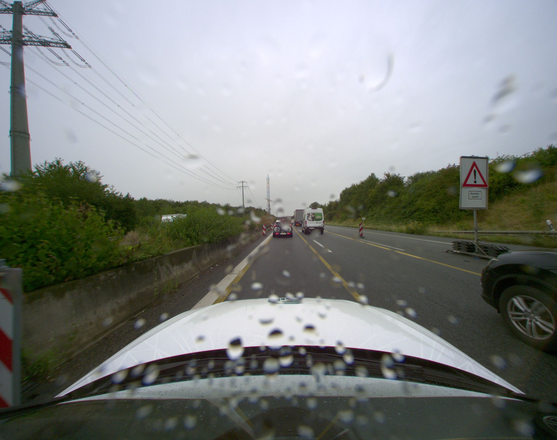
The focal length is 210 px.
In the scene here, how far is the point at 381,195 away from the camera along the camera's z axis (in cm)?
3963

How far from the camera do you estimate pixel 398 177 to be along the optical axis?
129 ft

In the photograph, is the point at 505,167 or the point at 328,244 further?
the point at 505,167

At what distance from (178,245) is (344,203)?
70978 millimetres

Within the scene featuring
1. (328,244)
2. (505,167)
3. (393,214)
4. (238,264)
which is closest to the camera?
(238,264)

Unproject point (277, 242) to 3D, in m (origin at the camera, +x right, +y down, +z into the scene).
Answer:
(-0.35, 1.62, 14.54)

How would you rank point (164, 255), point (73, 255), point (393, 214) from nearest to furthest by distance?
point (73, 255) → point (164, 255) → point (393, 214)

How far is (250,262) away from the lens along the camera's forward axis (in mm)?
7703

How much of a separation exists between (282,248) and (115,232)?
28.5 feet

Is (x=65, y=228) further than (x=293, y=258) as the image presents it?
No

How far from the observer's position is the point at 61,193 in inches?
1046

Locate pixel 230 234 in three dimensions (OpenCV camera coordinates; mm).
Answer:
(-2168, 642, 8670)

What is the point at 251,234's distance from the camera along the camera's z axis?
15.0 m

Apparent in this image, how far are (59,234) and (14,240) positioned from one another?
0.35 m

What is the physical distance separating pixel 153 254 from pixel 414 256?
868 centimetres

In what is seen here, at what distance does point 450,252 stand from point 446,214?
1635 cm

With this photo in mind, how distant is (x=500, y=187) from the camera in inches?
779

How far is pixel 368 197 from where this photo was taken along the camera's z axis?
48.5 metres

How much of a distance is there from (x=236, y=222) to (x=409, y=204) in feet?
90.2

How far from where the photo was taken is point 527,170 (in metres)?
19.8

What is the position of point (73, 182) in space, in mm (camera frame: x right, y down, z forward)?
(-23686, -4004, 23582)

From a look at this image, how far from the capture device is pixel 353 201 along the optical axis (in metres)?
57.0

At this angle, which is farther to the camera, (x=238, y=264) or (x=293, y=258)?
(x=293, y=258)
